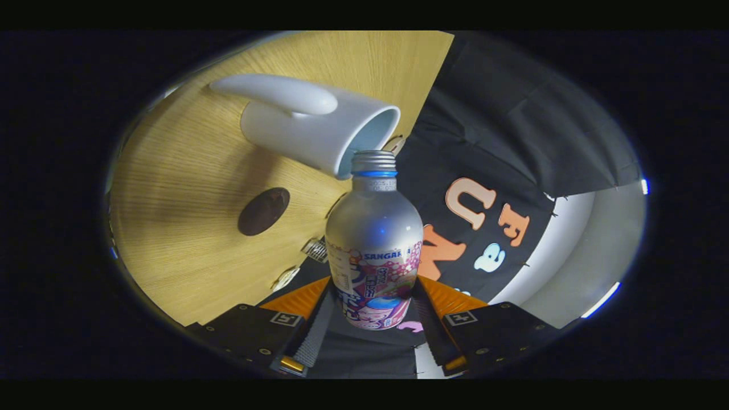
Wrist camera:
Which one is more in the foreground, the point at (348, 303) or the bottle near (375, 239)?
bottle near (375, 239)
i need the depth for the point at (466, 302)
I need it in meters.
0.090
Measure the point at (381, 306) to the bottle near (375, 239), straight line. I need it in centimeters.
6.6
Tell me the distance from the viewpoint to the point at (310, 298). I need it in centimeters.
10.5
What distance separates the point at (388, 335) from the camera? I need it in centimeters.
73.9
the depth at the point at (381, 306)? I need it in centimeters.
11.8
